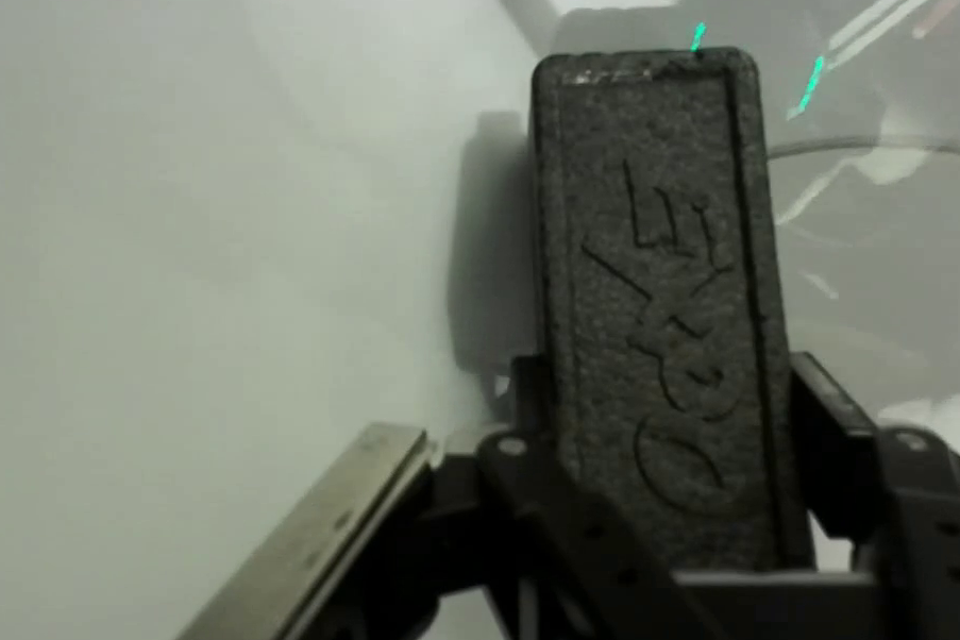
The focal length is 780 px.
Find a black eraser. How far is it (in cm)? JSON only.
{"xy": [655, 208], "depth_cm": 16.3}
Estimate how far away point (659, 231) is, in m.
0.162
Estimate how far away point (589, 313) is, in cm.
15.8
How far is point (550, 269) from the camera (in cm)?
16.0
